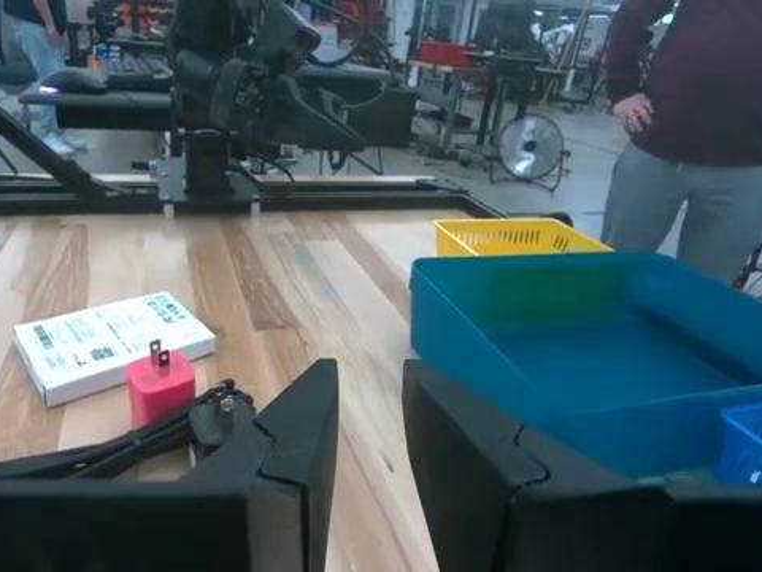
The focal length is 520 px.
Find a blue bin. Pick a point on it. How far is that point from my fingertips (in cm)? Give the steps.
Where the fingertips would meet: pixel (373, 377), depth ~ 10.9 cm
Blue bin: pixel (608, 342), depth ~ 44.6 cm
Ahead = object depth - fingertip depth = 44.6 - 10.9 = 33.7 cm
Right of the fingertips ~ 23.7 cm
Down from the fingertips ~ 2.7 cm
Straight-line distance = sqrt(ahead**2 + right**2 + down**2) = sqrt(33.7**2 + 23.7**2 + 2.7**2) = 41.3 cm
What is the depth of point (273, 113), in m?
0.457
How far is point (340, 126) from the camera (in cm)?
47.6
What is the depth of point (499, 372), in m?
0.289
